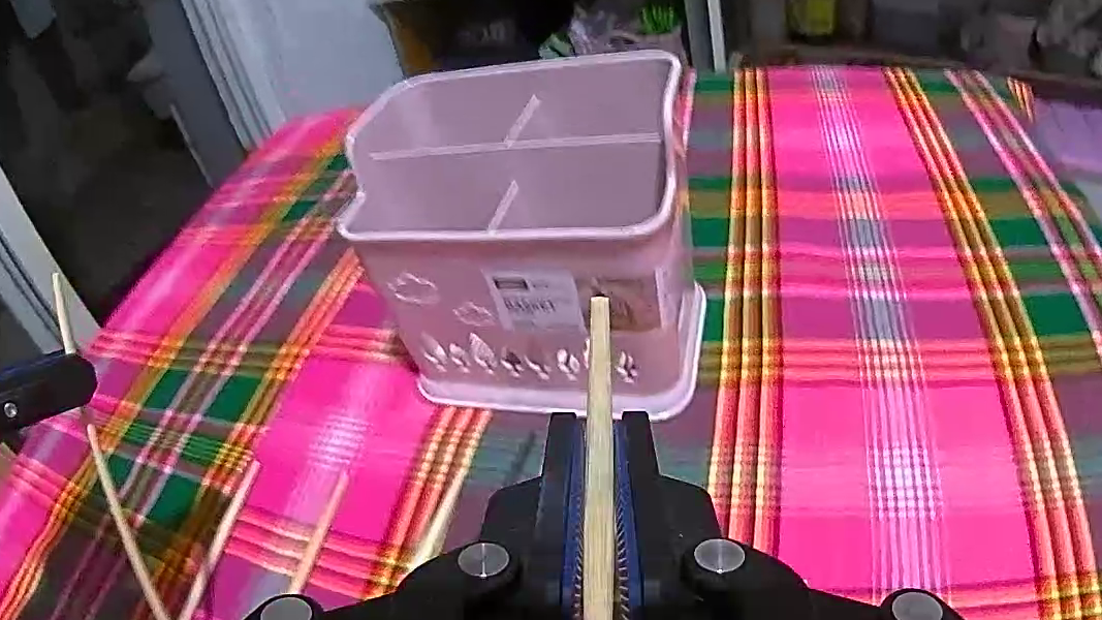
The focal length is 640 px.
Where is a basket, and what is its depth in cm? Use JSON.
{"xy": [518, 193], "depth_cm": 28.2}
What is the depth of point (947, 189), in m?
0.383
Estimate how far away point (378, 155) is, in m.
0.288
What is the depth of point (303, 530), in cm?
27.3
